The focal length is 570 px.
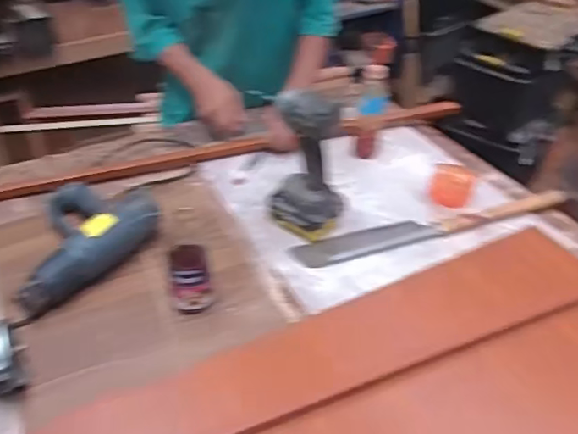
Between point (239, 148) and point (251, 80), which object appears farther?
point (251, 80)

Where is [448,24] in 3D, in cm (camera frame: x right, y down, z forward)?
(69.6, -83.7, 245.9)

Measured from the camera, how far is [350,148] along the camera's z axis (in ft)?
3.739

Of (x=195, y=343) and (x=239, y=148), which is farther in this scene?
(x=239, y=148)

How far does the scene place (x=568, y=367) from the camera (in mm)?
727

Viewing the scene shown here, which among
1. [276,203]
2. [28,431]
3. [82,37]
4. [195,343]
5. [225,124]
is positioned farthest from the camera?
[82,37]

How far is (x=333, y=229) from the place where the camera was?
0.965m

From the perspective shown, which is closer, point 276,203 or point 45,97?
point 276,203

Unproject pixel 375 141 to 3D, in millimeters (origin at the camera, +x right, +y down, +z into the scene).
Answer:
(178, -155, 1167)

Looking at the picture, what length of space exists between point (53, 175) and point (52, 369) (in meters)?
0.559

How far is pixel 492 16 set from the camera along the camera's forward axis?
2436 mm

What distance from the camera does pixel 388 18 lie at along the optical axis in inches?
96.91

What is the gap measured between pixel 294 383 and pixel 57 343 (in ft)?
1.111

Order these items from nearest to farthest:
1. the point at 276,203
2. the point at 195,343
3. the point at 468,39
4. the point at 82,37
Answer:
the point at 195,343 < the point at 276,203 < the point at 82,37 < the point at 468,39

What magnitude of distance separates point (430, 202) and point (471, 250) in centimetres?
16.1

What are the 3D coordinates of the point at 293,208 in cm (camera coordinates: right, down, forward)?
(0.7, -1.5, 94.3)

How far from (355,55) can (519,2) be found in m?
0.725

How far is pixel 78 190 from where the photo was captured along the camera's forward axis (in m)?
0.972

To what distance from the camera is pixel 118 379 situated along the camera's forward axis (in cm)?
74.9

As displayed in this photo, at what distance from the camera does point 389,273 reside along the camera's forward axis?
901 millimetres

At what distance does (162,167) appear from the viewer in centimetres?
110.3

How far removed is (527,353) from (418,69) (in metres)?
2.025

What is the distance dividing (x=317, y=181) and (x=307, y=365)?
30.6 cm
